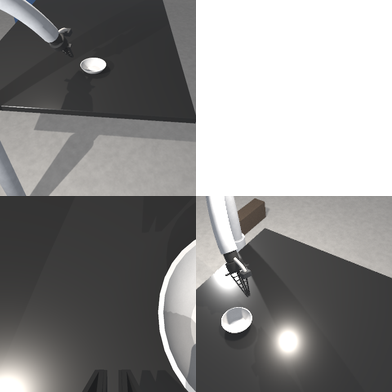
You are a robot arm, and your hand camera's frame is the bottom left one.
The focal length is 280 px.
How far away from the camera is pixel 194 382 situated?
16.1cm

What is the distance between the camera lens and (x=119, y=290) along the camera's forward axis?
0.200 m

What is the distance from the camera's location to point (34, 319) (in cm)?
19.2

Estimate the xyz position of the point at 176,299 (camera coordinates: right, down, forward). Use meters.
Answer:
(0.051, 0.004, 0.182)

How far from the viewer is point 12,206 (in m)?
0.218

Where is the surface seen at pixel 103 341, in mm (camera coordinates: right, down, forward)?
(4, 32, 189)

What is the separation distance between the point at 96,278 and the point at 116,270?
0.050 ft

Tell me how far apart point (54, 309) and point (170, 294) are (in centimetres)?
7.8

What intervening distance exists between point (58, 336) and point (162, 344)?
69mm

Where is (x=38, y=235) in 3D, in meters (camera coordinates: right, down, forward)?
(-0.043, -0.043, 0.212)

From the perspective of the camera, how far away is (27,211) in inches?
8.56

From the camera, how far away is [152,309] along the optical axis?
0.197 metres

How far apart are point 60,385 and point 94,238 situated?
0.106 meters

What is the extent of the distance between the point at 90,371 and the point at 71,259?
0.260ft

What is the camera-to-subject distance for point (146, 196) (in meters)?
0.225

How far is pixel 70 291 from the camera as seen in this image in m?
0.199

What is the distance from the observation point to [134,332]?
191 mm
